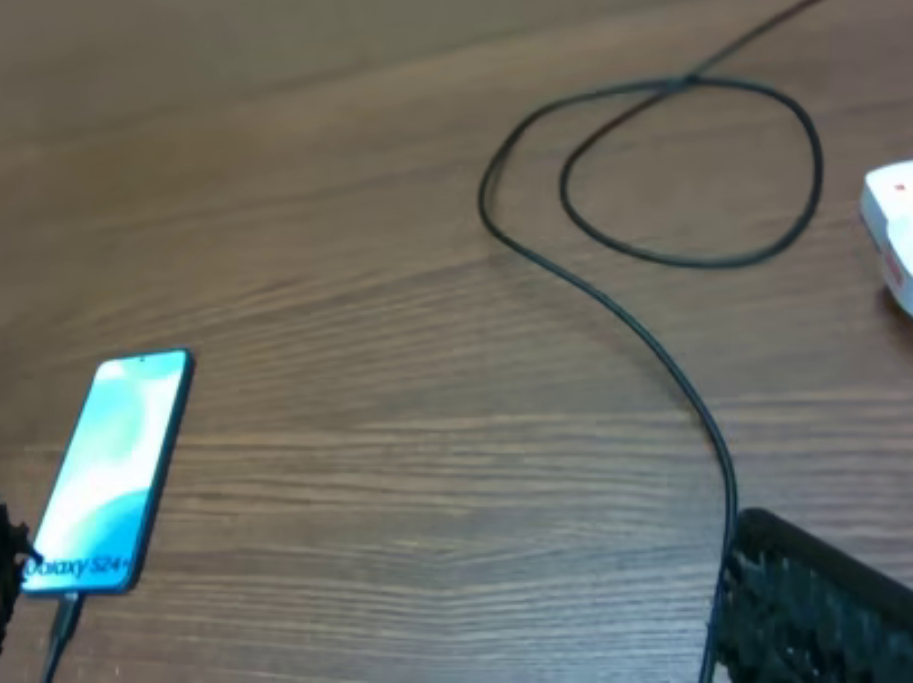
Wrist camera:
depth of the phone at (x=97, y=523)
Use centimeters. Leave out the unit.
41.8
